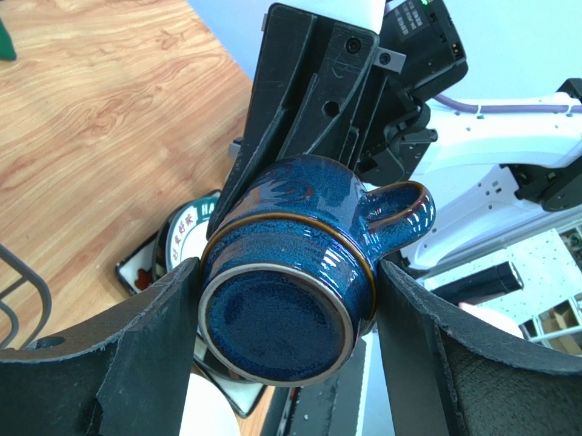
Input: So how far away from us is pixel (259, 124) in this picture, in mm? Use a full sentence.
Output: In this image, the depth of pixel (259, 124) is roughly 193 millimetres.
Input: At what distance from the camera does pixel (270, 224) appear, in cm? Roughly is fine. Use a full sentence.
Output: Pixel (270, 224) sits 12 centimetres from the camera.
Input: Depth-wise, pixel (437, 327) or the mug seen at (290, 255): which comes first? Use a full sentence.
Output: In this photo, of pixel (437, 327) and the mug seen at (290, 255), the one closer to the camera is pixel (437, 327).
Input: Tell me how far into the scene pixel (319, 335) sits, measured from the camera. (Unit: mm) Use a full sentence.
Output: The range from the camera to pixel (319, 335) is 119 millimetres.
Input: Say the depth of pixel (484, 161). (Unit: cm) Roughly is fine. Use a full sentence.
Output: Pixel (484, 161) is at a depth of 38 centimetres.
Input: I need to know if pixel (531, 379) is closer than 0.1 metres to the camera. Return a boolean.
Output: True
